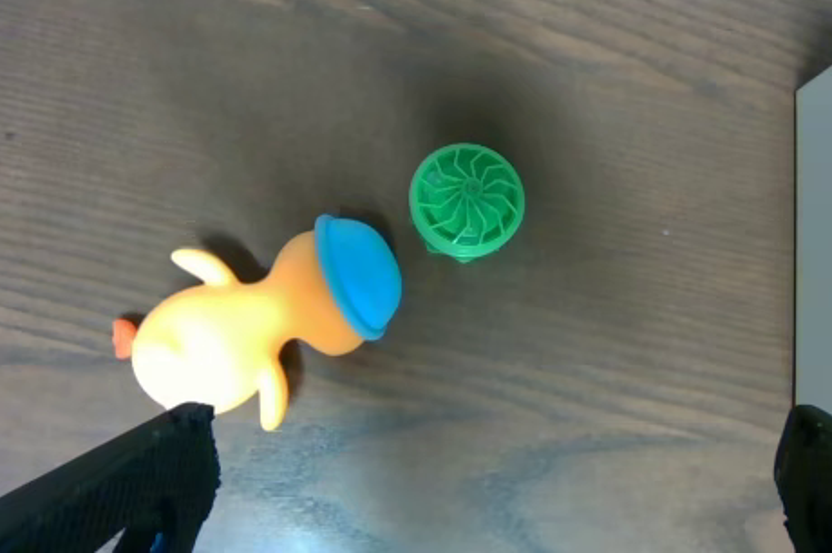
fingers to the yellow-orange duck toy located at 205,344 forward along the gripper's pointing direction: 0.099 m
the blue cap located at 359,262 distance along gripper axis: 0.129 m
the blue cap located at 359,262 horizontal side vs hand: left
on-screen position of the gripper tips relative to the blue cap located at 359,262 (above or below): below
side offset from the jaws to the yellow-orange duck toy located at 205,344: left 0.101 m
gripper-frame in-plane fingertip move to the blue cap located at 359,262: left 0.050 m and down 0.041 m
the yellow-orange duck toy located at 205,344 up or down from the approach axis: down
